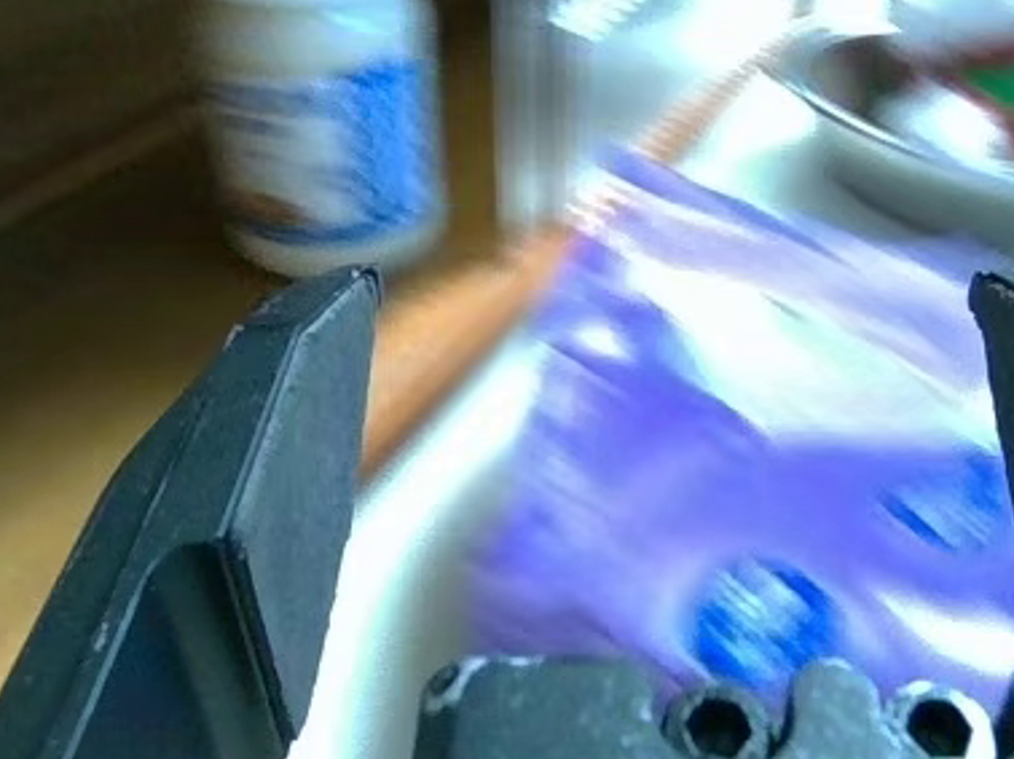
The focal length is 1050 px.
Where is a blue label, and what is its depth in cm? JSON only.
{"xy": [765, 620], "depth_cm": 17.9}
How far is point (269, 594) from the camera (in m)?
0.072
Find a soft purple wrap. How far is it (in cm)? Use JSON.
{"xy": [755, 468], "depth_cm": 19.8}
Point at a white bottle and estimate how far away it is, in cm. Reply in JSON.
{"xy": [315, 38], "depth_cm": 26.3}
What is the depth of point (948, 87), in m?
0.380
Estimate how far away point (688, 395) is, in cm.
21.3
